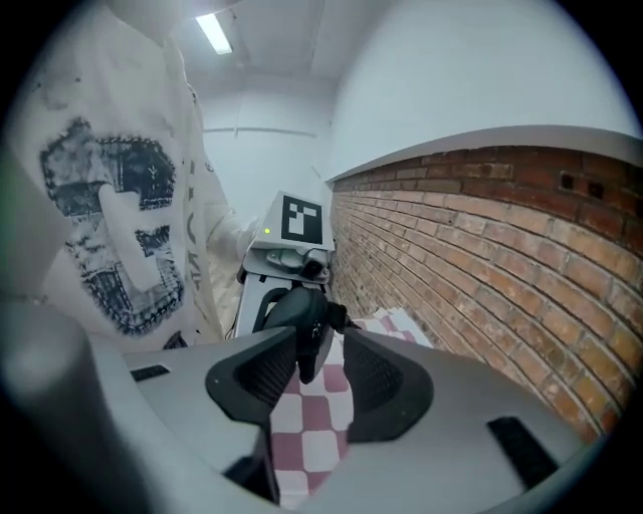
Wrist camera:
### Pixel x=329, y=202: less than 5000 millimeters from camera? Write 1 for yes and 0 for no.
1

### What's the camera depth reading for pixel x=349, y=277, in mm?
1359 millimeters.

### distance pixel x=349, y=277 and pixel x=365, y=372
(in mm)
1304 millimeters.

